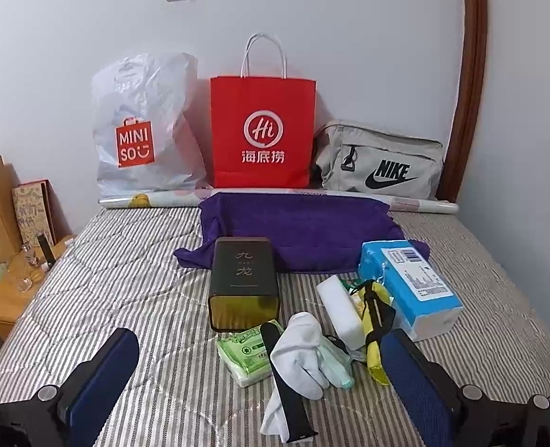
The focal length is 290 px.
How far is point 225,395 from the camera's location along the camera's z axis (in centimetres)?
25.5

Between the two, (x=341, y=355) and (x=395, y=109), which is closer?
(x=341, y=355)

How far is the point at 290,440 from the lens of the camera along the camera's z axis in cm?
21.4

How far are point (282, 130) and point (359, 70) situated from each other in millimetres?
287

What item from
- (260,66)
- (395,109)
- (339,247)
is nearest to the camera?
(339,247)

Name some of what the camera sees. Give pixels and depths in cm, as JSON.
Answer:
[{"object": "black strap", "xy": [286, 386], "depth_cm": 25.0}, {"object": "green tissue packet", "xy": [246, 352], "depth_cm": 27.5}, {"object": "purple towel", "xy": [303, 227], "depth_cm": 54.9}]

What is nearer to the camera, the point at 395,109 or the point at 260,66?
the point at 260,66

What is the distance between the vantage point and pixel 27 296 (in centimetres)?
53.7

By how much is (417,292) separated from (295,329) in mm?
170

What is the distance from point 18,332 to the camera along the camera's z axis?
26.6cm

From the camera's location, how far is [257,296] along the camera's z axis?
0.305 meters

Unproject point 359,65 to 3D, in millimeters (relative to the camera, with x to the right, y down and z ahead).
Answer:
(223, -416, 654)

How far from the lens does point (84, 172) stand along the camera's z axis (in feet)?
2.311

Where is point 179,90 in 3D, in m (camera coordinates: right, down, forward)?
(-0.194, -0.281, 0.534)

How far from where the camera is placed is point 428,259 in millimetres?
497

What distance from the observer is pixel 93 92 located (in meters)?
0.519

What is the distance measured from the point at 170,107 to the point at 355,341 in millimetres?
533

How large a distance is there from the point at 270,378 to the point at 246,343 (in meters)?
0.048
